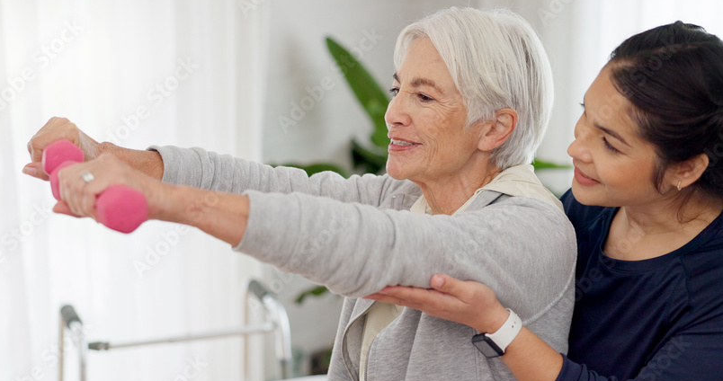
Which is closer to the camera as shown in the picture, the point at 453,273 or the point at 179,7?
the point at 453,273

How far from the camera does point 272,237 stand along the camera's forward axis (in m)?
0.84

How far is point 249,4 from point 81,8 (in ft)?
2.08

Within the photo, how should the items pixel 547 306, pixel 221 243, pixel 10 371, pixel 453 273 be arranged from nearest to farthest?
1. pixel 453 273
2. pixel 547 306
3. pixel 10 371
4. pixel 221 243

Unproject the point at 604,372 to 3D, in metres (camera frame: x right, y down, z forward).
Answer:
(0.42, 0.31, 1.17)

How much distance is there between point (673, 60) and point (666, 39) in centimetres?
5

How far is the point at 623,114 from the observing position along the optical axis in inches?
41.2

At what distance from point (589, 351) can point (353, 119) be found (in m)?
2.15

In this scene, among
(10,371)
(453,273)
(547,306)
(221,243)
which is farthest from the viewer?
(221,243)

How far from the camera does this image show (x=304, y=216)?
0.85m

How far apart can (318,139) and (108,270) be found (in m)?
1.10

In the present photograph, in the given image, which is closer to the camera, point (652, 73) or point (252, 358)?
point (652, 73)

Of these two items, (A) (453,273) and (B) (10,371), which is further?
(B) (10,371)

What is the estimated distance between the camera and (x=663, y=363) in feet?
3.42

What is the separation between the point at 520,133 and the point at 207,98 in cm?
159

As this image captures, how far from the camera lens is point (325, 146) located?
312cm

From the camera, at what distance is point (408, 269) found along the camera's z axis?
0.91m

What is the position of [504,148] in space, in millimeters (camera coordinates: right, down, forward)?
(267, -78, 1275)

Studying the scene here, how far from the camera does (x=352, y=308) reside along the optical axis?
129cm

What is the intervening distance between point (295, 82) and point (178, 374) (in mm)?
1286

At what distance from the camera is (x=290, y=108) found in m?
2.99

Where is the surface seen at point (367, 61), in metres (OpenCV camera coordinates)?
(0.03, -0.62, 3.33)

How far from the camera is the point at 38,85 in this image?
2150mm
